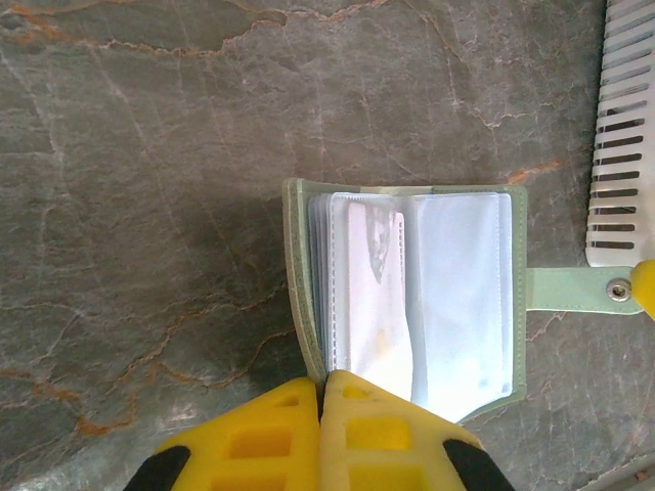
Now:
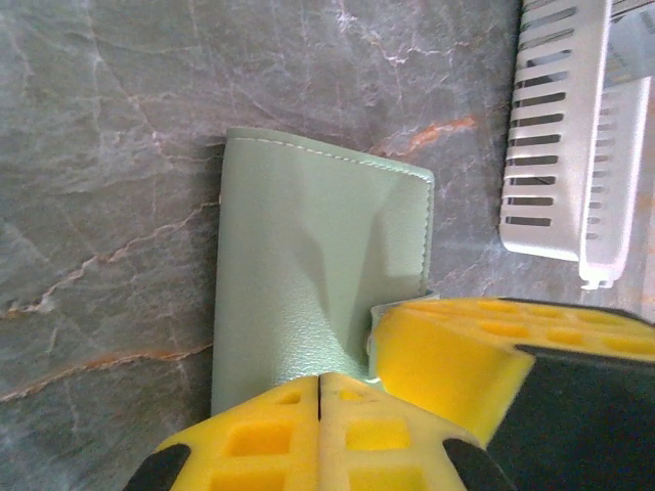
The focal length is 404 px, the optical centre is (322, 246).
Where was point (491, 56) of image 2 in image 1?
[573, 110]
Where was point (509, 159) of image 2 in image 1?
[592, 192]
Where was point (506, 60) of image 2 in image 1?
[587, 111]
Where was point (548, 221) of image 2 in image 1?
[631, 244]
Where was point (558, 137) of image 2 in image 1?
[637, 173]
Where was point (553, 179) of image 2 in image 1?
[634, 209]
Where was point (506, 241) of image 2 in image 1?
[592, 263]
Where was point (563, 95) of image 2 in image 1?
[641, 138]
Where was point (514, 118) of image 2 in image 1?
[596, 157]
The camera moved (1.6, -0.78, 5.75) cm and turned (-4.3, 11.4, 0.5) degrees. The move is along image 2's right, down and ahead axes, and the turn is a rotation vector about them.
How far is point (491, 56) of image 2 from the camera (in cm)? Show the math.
In image 1: (573, 110)
Lens distortion: small
Corrected for the turn = (573, 110) rotated by (4.3, -11.4, -0.5) degrees = (476, 88)
Parallax in y = 88 - 56 = 32 px
Pixels from centre = 88 - 246 = -158 px
Depth = (focal length * move down - pixels from centre * move ahead) / parallax = (404 * (-0.78) - (-158) * 5.75) / 32 = (-315.12 - (-908.5)) / 32 = 593.38 / 32 = 18.5 cm
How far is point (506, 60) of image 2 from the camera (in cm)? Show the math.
In image 1: (587, 111)
Lens distortion: small
Corrected for the turn = (587, 111) rotated by (4.3, -11.4, -0.5) degrees = (488, 90)
Parallax in y = 90 - 60 = 30 px
Pixels from centre = 90 - 246 = -156 px
Depth = (focal length * move down - pixels from centre * move ahead) / parallax = (404 * (-0.78) - (-156) * 5.75) / 30 = (-315.12 - (-897)) / 30 = 581.88 / 30 = 19.4 cm
